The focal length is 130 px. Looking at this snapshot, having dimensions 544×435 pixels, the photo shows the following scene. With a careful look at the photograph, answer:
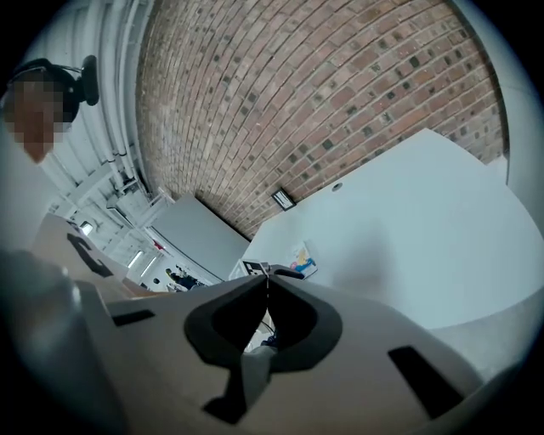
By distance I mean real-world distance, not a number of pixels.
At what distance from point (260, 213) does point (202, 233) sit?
1.971 feet

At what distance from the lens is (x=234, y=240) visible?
4.321 feet

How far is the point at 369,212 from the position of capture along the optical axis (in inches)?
13.03

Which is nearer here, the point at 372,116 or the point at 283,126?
the point at 372,116

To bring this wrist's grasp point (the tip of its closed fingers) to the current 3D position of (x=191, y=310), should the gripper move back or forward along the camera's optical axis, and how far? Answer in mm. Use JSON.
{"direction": "back", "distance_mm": 56}

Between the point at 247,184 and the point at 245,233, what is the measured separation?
27.99 inches

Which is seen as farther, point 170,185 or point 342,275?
point 170,185

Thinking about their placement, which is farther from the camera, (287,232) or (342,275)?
(287,232)

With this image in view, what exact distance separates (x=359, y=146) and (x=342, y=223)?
380 millimetres

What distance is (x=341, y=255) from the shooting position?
321 millimetres

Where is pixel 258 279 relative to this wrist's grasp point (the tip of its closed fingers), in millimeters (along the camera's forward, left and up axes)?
(-11, 3, 1)

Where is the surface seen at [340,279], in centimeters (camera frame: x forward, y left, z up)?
(27.5, -16.9, -15.8)

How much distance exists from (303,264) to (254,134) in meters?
0.670

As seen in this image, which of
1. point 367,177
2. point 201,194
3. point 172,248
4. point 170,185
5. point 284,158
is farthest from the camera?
point 170,185

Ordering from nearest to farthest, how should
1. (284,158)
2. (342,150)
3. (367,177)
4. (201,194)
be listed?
(367,177) < (342,150) < (284,158) < (201,194)

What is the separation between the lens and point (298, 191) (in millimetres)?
786

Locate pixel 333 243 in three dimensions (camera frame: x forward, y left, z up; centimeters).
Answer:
(37.3, -19.4, -8.9)

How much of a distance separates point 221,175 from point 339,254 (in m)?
0.948

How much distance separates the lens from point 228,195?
1100 mm

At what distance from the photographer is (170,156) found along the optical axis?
102.6 cm

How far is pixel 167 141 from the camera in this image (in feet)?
2.928

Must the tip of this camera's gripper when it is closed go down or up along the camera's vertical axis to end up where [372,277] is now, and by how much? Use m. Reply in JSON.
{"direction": "down", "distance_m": 0.079}

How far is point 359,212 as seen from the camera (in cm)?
36.3

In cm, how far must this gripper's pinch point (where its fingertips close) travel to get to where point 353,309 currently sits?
7.4

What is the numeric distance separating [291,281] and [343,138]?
2.083 ft

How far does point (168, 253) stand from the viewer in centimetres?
126.5

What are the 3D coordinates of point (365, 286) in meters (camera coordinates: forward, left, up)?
(0.214, -0.196, -0.151)
